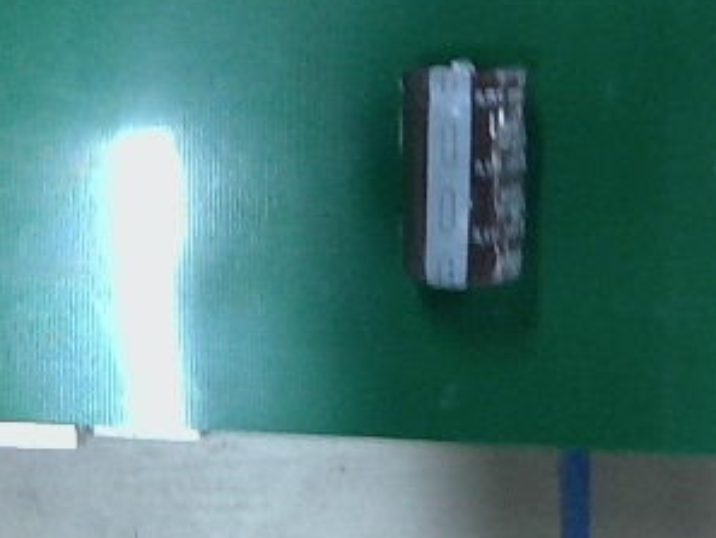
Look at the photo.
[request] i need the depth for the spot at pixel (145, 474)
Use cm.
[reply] 39.1 cm
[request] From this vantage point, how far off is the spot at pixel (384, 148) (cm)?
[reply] 29.0 cm
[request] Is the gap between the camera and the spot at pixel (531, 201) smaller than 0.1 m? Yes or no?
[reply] no
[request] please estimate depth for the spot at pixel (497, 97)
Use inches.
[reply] 10.8 in
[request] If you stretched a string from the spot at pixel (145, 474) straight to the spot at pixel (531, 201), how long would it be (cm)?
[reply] 17.9 cm
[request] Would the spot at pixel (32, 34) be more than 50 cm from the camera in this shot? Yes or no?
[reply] no
